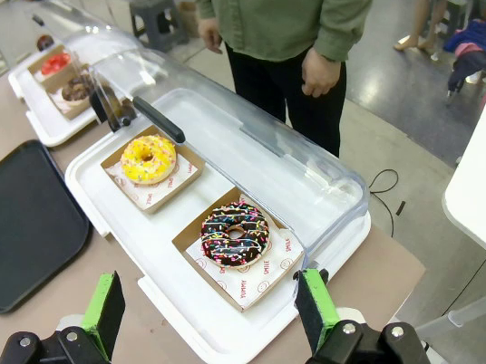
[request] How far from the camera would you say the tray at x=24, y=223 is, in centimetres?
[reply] 52.0 cm
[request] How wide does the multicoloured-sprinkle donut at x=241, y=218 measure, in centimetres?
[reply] 8.8 cm
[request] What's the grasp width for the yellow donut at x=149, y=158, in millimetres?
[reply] 89 mm
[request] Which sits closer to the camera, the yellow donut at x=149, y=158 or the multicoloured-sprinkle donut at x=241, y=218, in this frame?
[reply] the multicoloured-sprinkle donut
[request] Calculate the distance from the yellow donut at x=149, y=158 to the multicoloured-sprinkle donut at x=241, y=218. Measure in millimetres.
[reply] 200 mm
